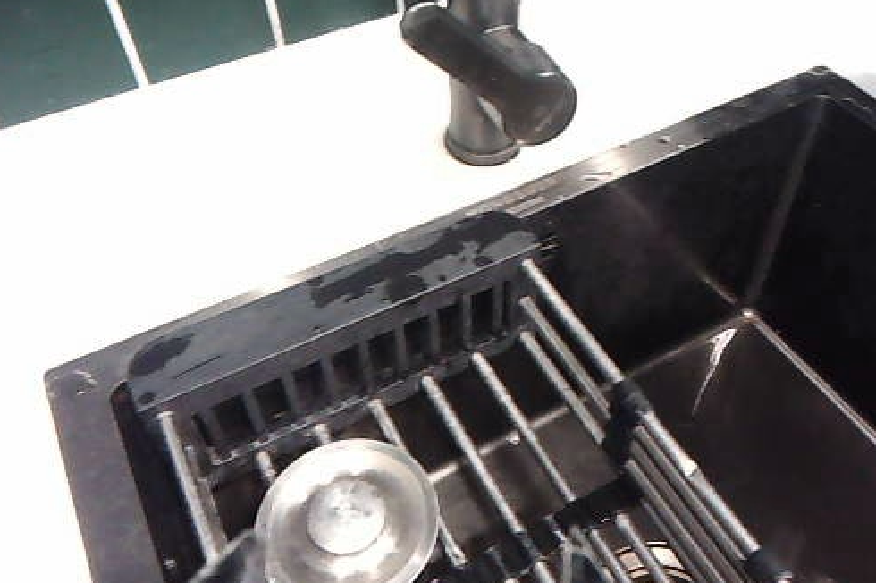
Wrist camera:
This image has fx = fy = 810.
[request] Along the gripper's pointing direction, how far is the fingertip plane from the faucet in cm?
[reply] I'd say 30.0 centimetres.
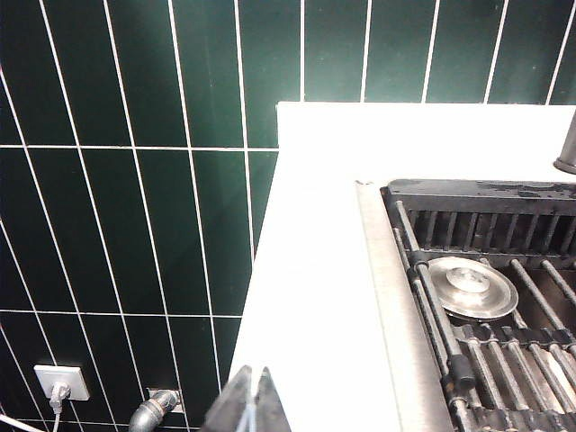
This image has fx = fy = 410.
[request] Along the gripper's pointing direction, how far is the fingertip plane from the round metal drain strainer in cm?
[reply] I'd say 22.0 centimetres.
